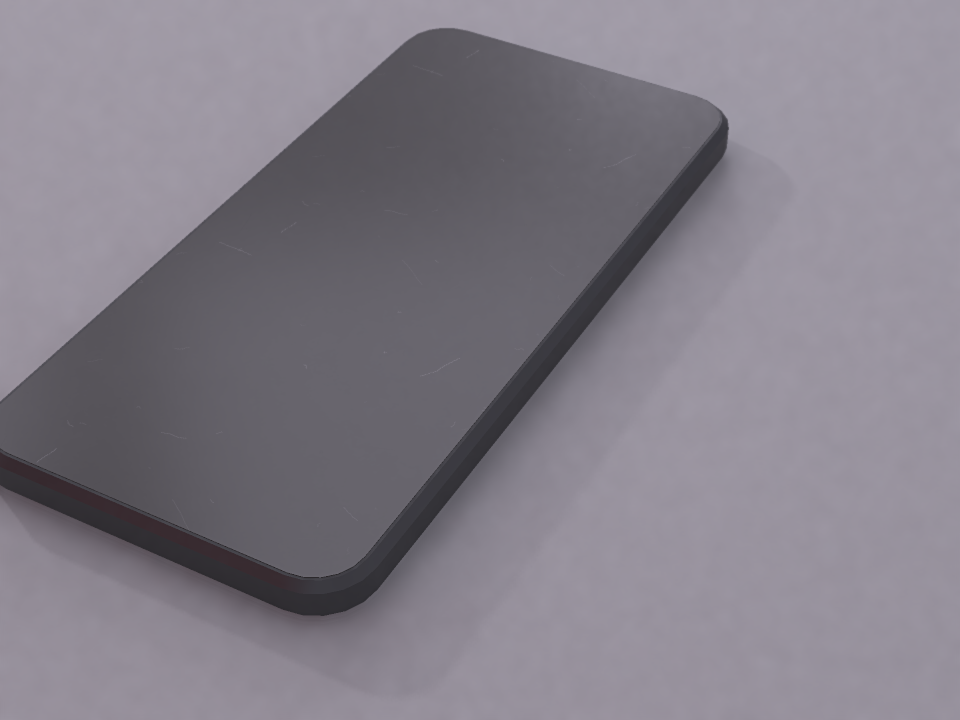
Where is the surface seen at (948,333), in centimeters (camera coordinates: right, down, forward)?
(8.7, -0.5, 34.1)

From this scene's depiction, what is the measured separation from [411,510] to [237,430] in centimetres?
3.5

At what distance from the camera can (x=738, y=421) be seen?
0.32 meters

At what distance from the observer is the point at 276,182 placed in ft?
1.19

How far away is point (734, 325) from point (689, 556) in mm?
61

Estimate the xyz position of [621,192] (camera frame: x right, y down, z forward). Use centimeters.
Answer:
(2.8, -3.3, 36.1)

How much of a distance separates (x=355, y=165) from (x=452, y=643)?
120 mm

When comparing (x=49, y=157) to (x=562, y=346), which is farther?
(x=49, y=157)

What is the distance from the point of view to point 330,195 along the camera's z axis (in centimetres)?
36.0

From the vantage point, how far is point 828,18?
429mm

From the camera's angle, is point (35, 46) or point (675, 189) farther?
point (35, 46)

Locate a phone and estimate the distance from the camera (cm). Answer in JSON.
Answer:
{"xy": [359, 318], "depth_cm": 33.1}

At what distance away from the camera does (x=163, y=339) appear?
0.33 m

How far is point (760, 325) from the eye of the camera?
343 millimetres

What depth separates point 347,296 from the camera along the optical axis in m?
0.34

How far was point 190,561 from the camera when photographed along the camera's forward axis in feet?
0.96

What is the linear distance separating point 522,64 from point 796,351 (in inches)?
3.94

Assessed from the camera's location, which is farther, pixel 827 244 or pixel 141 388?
pixel 827 244
